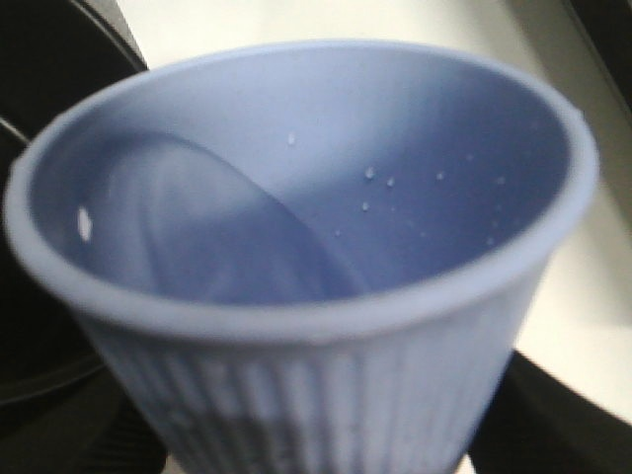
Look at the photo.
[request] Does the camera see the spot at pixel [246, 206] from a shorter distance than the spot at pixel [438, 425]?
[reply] No.
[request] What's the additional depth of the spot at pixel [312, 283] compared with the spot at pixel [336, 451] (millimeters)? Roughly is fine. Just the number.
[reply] 68
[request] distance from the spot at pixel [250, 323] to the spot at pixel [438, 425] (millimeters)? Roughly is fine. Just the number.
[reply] 38
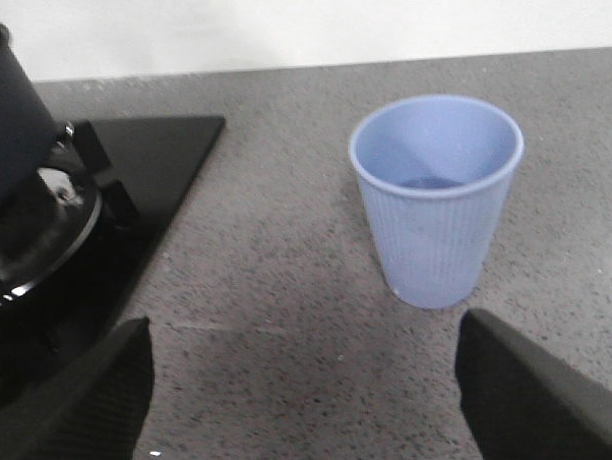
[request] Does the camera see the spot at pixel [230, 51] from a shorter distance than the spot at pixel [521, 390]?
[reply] No.
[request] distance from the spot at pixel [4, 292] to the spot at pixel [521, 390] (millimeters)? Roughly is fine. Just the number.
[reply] 352
